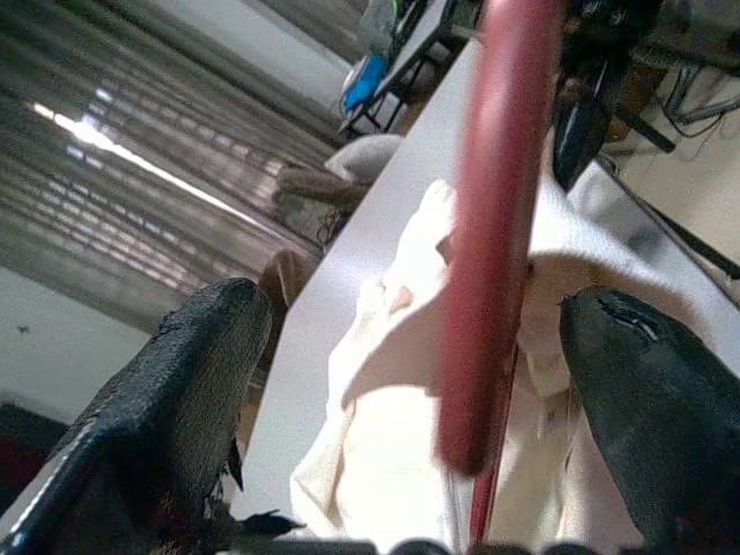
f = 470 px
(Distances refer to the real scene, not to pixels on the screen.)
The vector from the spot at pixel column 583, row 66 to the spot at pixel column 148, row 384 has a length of 9 inches.
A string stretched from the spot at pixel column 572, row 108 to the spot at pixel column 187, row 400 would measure 9 inches.
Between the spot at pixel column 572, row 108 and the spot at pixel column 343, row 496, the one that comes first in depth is the spot at pixel column 572, row 108.
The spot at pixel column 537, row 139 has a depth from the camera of 3 inches.
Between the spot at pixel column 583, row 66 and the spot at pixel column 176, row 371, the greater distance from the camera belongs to the spot at pixel column 583, row 66.
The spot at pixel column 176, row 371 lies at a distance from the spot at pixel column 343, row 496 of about 12 inches.
